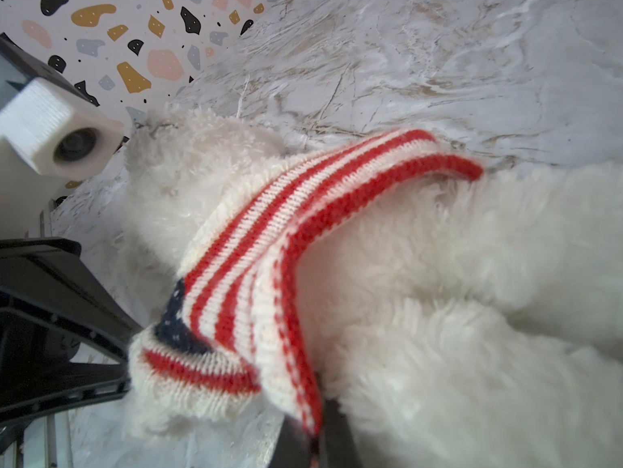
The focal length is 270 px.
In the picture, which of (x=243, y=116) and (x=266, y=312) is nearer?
(x=266, y=312)

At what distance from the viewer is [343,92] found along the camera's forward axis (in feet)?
0.958

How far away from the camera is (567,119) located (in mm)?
177

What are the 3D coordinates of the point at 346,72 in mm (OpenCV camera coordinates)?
(40, -174, 310)

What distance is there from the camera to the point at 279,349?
0.233ft

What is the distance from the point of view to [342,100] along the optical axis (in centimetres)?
28.6

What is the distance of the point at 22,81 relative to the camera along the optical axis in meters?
0.105

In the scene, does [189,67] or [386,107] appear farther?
[189,67]

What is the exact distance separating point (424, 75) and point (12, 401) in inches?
13.27

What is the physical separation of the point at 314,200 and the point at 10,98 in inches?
4.87

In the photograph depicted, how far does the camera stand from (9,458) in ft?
0.738

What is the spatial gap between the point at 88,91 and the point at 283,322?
609 millimetres

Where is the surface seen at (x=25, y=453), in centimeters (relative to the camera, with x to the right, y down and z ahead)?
(-22.5, 16.1, 22.2)

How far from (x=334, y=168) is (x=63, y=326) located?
0.417 ft

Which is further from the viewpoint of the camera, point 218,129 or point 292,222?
point 218,129

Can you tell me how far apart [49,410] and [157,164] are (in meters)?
0.113

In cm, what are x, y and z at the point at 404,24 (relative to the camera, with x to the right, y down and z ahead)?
(10.8, -22.8, 31.2)

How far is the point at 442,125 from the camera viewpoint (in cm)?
21.6

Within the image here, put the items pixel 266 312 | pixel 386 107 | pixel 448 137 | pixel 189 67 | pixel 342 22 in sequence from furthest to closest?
pixel 189 67
pixel 342 22
pixel 386 107
pixel 448 137
pixel 266 312

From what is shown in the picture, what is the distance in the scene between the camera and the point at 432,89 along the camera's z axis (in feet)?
0.791

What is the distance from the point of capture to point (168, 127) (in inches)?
5.95

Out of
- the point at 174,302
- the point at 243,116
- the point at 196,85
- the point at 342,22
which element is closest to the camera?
the point at 174,302
